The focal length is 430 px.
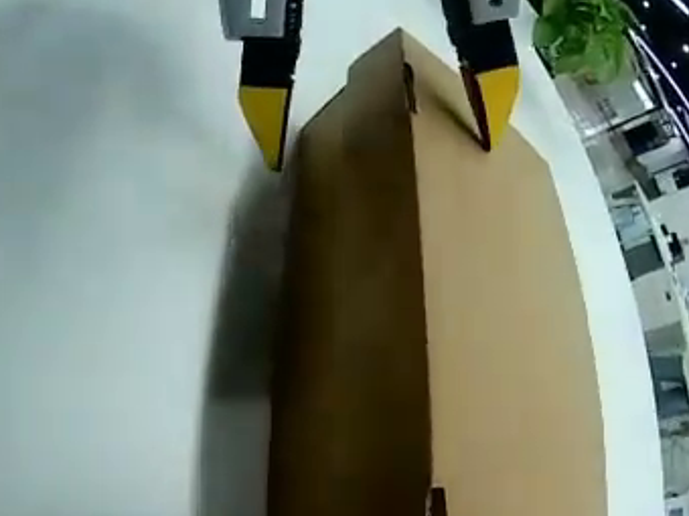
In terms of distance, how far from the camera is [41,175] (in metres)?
0.15

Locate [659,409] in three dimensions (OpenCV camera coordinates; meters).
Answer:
(1.934, 0.814, 1.966)

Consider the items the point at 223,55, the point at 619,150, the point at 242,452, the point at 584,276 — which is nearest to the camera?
the point at 242,452

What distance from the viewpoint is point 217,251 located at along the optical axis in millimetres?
188

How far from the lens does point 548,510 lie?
116mm

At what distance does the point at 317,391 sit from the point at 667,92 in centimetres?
740.9

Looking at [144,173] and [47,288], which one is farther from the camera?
[144,173]

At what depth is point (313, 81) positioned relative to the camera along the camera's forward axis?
293mm

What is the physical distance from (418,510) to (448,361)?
4.3 cm

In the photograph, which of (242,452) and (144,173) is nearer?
(242,452)

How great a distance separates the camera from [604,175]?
472.0cm

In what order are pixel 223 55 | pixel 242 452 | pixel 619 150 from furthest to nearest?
1. pixel 619 150
2. pixel 223 55
3. pixel 242 452

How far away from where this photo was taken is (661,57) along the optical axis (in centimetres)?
476.3

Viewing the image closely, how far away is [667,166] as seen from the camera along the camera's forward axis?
16.128 feet

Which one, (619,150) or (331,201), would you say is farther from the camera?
(619,150)

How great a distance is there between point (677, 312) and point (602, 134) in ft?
13.23

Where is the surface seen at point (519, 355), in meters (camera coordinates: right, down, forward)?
(0.063, 0.033, 0.141)

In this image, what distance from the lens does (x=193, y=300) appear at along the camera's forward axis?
0.558ft

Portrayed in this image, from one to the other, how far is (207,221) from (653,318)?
126.73 inches

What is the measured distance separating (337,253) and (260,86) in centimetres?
7.9

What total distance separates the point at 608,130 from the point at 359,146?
7.03 metres

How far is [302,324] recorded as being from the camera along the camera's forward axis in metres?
0.17

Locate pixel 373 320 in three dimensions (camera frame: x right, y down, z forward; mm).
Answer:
(9, 20, 133)
